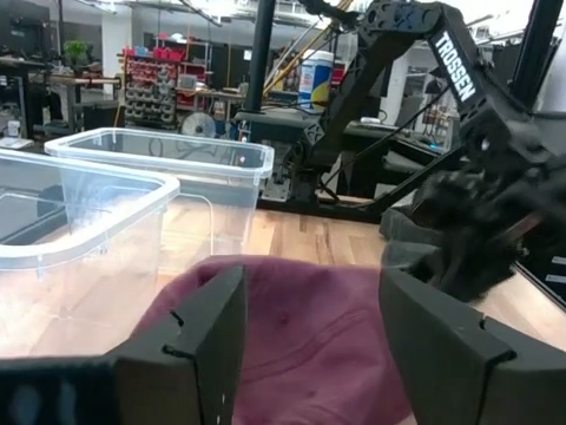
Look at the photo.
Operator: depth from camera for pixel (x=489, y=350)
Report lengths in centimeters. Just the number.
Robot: 6
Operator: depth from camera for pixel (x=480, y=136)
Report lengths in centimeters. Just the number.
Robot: 36
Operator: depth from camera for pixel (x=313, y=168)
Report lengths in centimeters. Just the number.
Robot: 74
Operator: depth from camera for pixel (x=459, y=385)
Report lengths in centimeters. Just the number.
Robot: 7
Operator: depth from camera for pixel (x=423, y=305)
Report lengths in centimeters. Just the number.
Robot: 8
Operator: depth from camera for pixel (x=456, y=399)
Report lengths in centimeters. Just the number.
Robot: 7
